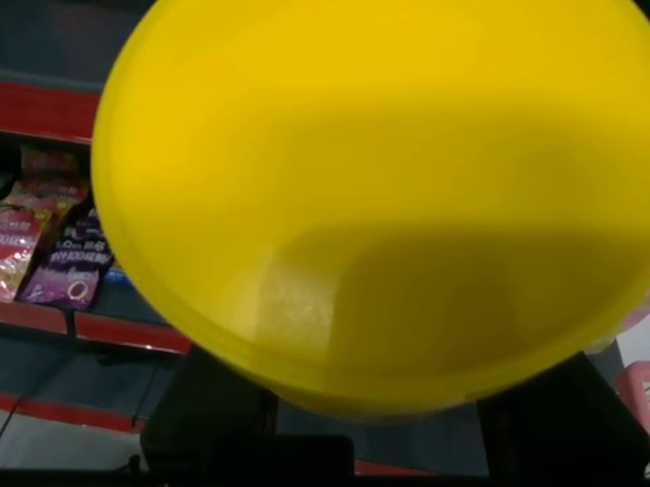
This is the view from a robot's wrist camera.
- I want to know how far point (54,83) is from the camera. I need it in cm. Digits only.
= 35.6
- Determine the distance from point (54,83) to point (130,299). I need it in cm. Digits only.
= 42.8
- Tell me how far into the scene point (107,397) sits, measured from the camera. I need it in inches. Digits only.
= 39.0
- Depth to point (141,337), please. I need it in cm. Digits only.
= 70.4
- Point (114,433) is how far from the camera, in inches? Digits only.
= 39.7
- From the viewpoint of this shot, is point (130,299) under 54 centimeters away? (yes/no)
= no
